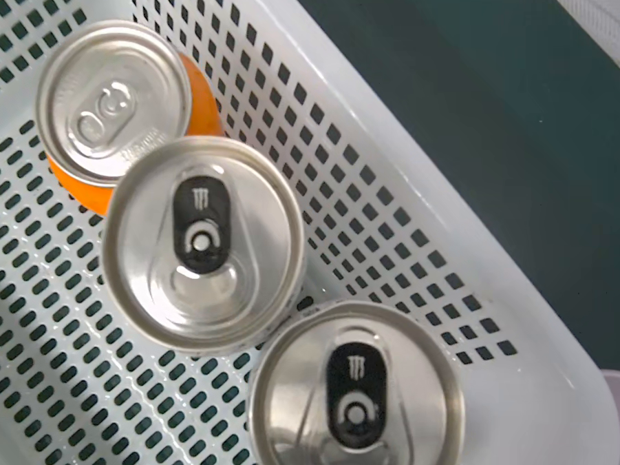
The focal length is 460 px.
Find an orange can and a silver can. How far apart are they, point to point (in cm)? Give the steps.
Orange can: pixel (122, 92), depth ≈ 16.1 cm
Silver can: pixel (356, 399), depth ≈ 11.9 cm
Gap across the image ≈ 11.6 cm
Depth gap = 16.1 − 11.9 = 4.2 cm
Distance = √(gap across the image² + depth gap²) = √(11.6² + 4.2²) = 12.3 cm
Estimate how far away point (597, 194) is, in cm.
28.7
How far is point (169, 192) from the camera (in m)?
0.127
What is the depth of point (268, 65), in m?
0.194
